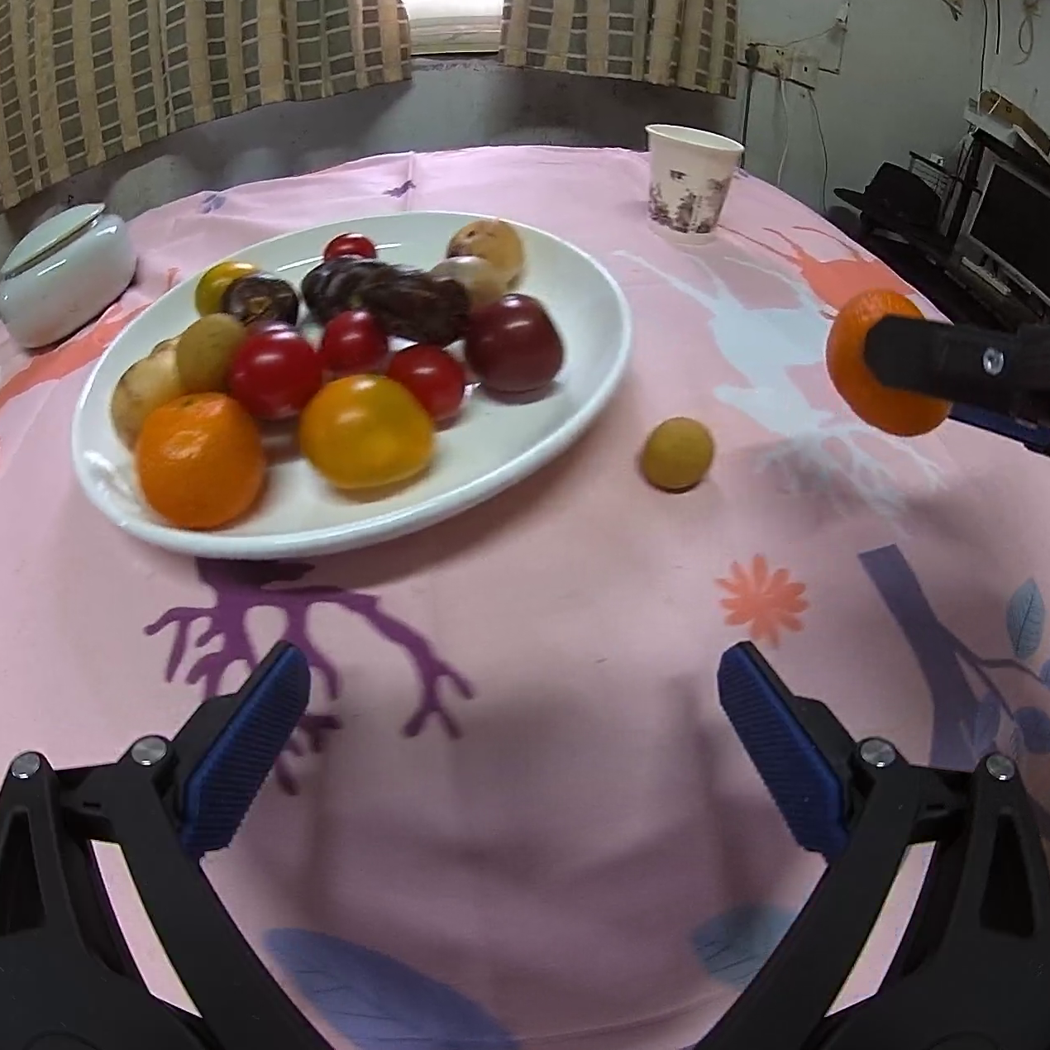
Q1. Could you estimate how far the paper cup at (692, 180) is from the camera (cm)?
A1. It's about 29 centimeters away.

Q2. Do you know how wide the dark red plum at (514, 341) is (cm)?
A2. Somewhere near 3 centimeters.

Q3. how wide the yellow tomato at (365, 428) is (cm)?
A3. About 4 centimeters across.

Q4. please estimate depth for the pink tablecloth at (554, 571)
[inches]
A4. 6 inches from the camera.

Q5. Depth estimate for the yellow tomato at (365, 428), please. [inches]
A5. Roughly 6 inches.

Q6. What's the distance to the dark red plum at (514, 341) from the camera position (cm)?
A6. Close to 18 centimeters.

